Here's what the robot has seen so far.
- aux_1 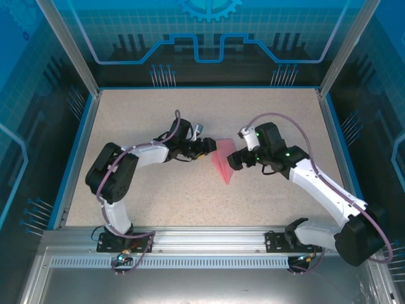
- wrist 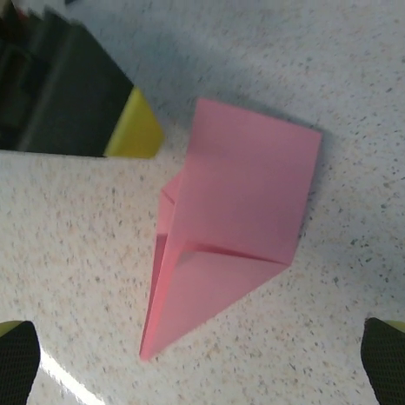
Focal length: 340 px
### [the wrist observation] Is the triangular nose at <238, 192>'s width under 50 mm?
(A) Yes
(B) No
B

